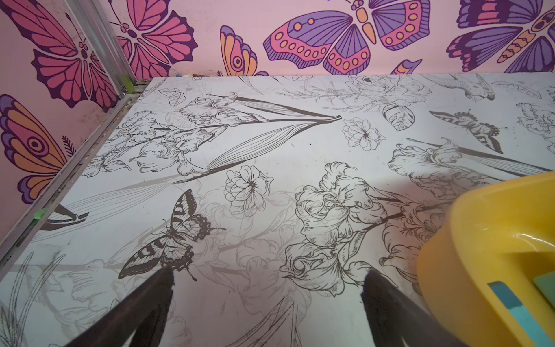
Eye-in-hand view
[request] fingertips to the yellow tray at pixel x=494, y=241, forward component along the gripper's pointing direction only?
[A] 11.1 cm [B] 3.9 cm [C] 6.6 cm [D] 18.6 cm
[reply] [C]
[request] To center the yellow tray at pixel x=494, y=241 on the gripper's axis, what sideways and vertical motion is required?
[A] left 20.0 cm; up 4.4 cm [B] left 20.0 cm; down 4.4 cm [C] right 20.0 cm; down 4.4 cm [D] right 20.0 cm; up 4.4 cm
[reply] [C]
